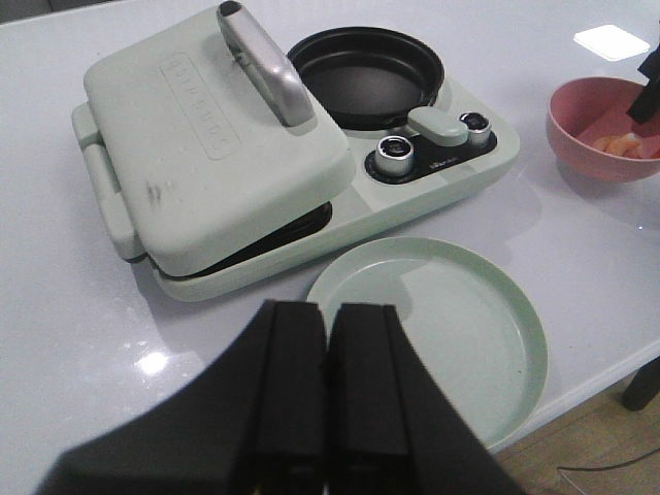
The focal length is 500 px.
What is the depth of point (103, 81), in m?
0.453
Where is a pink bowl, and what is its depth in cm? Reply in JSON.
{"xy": [588, 108], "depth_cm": 55.7}
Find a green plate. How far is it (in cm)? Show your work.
Location: (470, 322)
Edges: (350, 251), (541, 393)
Apparent size = sqrt((541 - 350)**2 + (393 - 251)**2) = 238 px
Real size ~ 17.8 cm
Distance from the camera = focal length * real size / apparent size = 500 * 17.8 / 238 = 37.4 cm
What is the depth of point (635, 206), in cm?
50.1
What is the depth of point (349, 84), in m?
0.541
